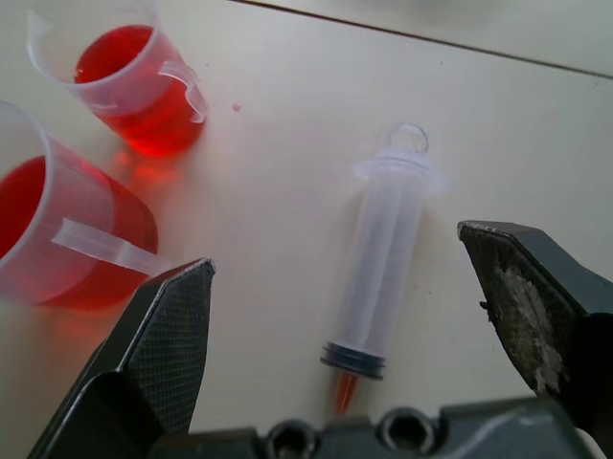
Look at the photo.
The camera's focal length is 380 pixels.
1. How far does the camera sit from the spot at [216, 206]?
23 centimetres
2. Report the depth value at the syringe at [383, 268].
21 centimetres
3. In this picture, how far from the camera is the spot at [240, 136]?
25 centimetres
